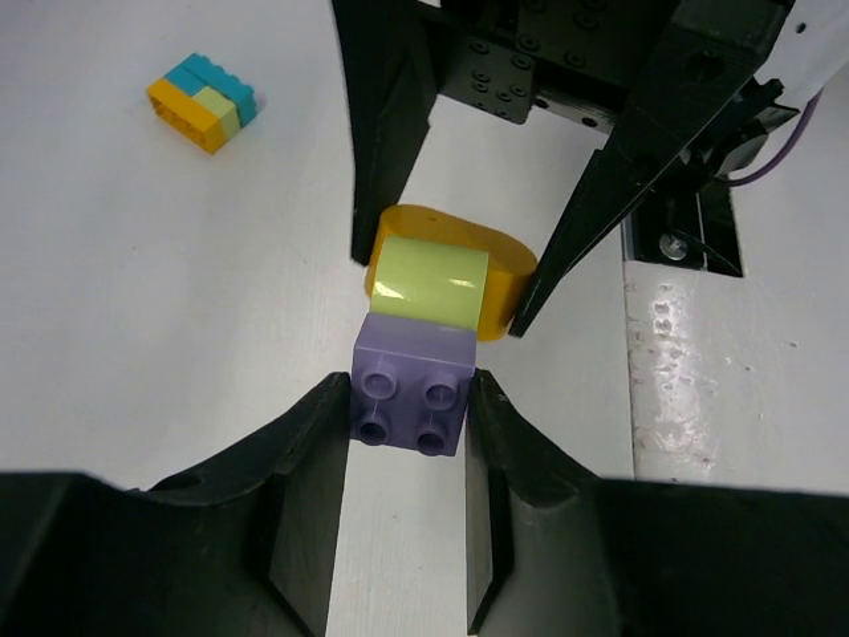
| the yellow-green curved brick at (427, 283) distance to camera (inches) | 5.8 |
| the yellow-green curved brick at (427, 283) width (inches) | 1.2 |
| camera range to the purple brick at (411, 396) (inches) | 5.3 |
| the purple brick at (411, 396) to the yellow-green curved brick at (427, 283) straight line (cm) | 3.3 |
